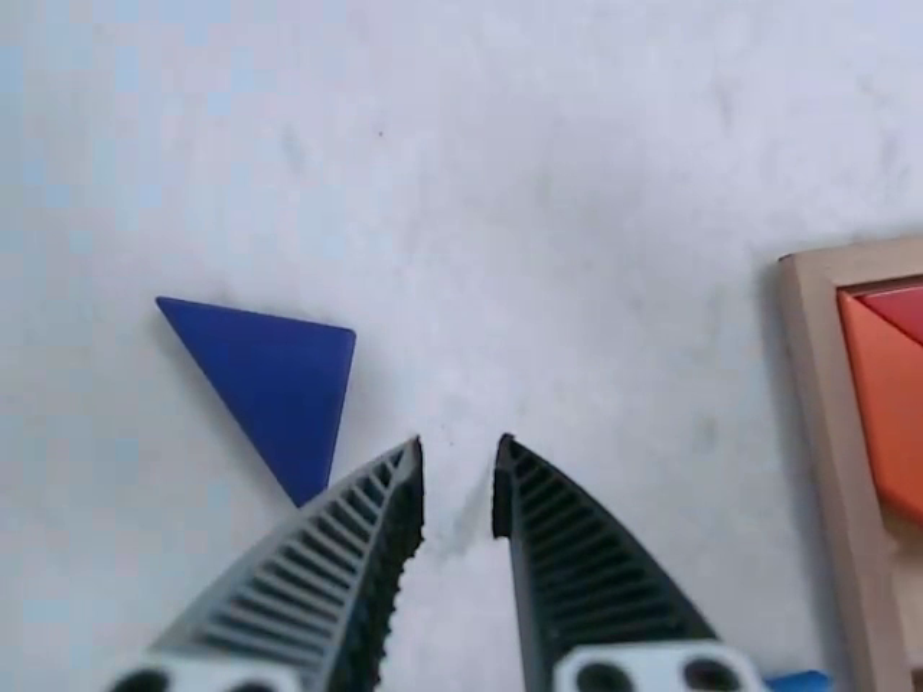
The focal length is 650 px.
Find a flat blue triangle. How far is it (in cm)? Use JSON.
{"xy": [273, 384], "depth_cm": 14.7}
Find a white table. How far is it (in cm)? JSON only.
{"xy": [577, 146], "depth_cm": 16.2}
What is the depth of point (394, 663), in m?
0.151
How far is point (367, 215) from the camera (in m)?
0.158
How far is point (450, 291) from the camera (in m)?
0.158
